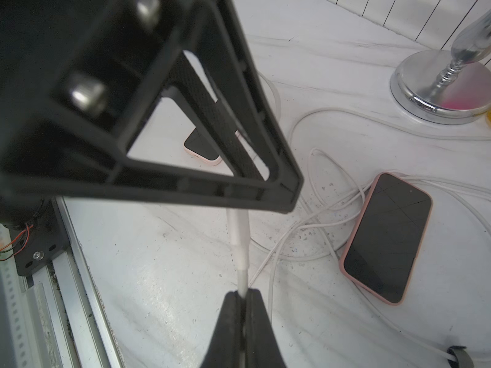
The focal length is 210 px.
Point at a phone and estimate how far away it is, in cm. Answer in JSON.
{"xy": [382, 247], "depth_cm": 25.5}
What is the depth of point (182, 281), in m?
0.273
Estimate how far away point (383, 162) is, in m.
0.318
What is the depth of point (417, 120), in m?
0.346
